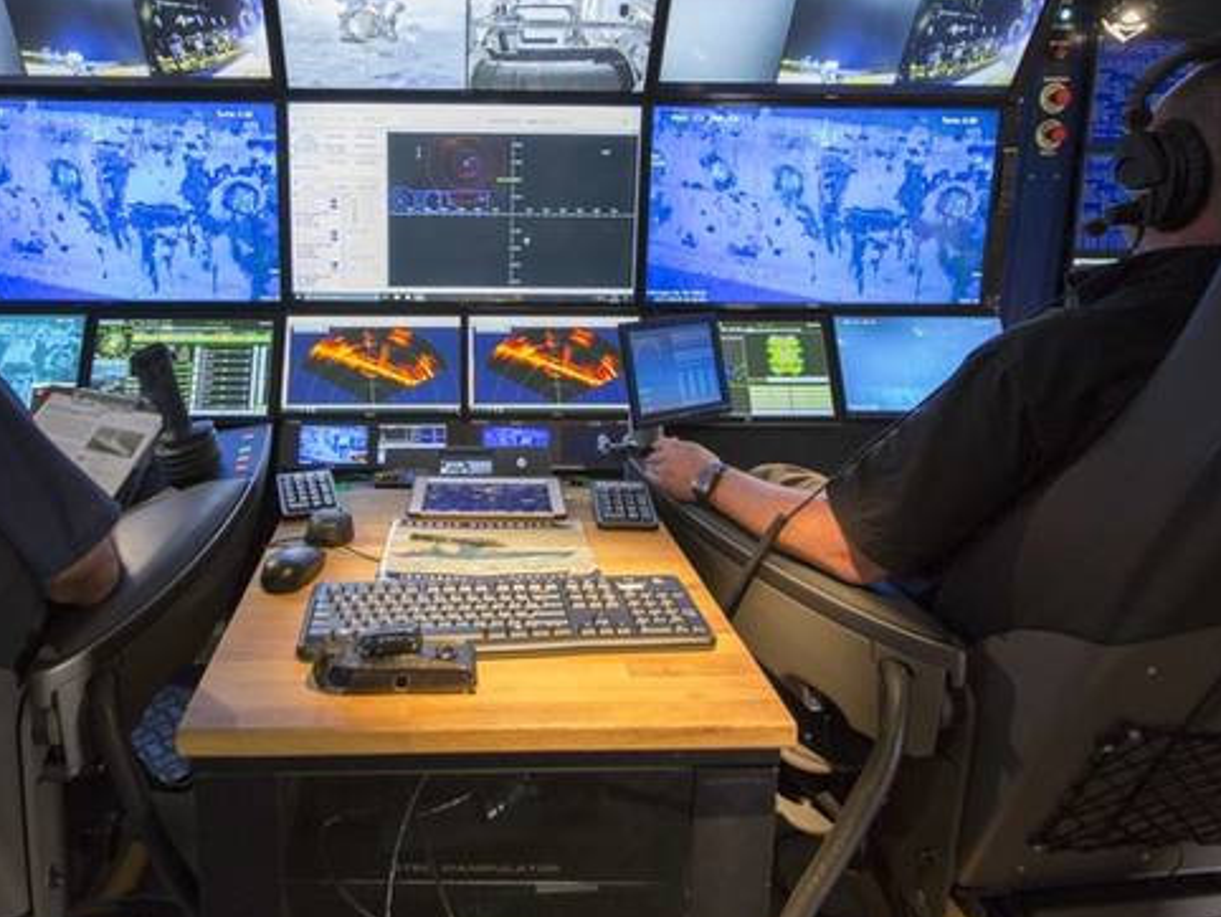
The black keyboard at pixel (510, 611) — how long is it? Round it. 0.43 metres.
